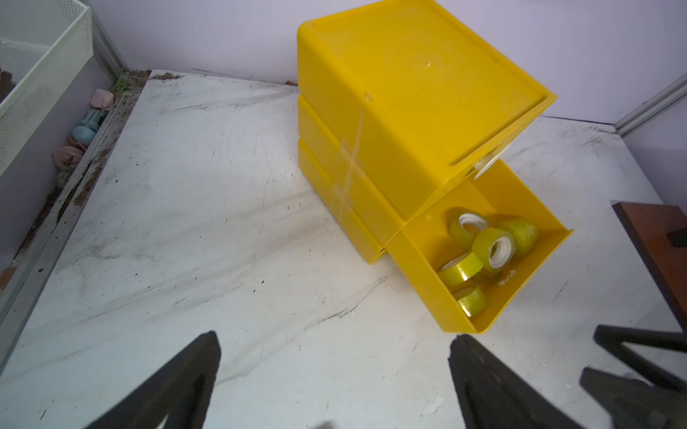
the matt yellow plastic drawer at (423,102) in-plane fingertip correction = 77 millimeters right, then 72 millimeters up
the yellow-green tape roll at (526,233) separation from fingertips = 311 millimeters
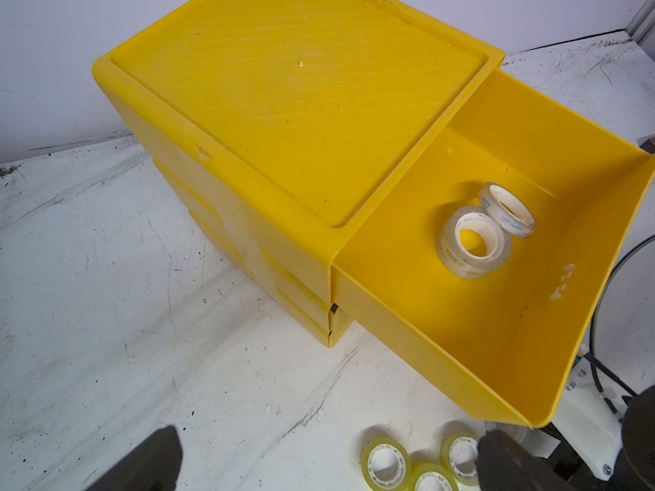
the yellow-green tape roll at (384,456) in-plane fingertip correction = 52 millimeters right, then 208 millimeters down
